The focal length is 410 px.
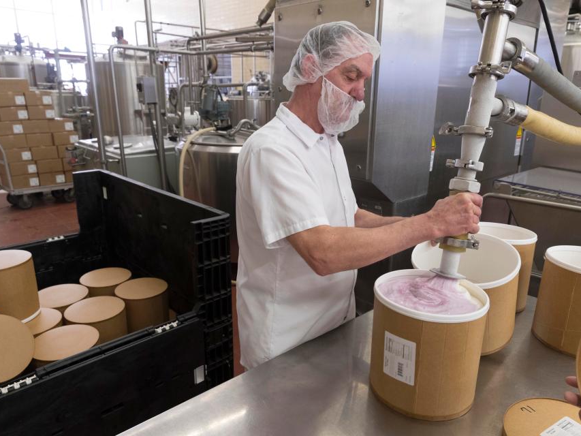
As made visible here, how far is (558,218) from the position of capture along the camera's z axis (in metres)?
1.53

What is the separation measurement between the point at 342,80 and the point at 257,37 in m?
2.36

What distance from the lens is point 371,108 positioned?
5.21 feet

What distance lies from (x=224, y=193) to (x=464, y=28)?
5.95 feet

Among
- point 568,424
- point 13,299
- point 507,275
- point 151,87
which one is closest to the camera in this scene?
point 568,424

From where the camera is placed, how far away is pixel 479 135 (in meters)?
0.72

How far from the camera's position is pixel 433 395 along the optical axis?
0.66 m

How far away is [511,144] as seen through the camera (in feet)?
8.05

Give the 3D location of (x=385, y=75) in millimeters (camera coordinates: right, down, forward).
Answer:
(366, -548, 1563)

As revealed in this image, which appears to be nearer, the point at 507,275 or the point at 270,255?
the point at 507,275

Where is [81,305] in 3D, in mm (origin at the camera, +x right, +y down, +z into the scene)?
(-772, 324, 1517)

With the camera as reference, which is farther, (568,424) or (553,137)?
(553,137)

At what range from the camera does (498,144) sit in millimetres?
2326

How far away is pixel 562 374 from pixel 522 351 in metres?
0.09

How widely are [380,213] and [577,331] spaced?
3.38 feet

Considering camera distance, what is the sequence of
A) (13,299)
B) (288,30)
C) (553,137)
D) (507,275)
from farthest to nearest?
(288,30), (13,299), (553,137), (507,275)

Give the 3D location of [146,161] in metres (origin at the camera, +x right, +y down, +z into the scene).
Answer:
(-1.27, -0.50, 3.61)

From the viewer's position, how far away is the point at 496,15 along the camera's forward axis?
0.70 meters

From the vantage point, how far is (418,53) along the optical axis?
65.0 inches

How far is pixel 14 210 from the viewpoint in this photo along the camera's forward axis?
4768mm

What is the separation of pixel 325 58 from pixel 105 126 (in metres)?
4.66

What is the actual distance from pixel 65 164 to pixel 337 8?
14.5ft
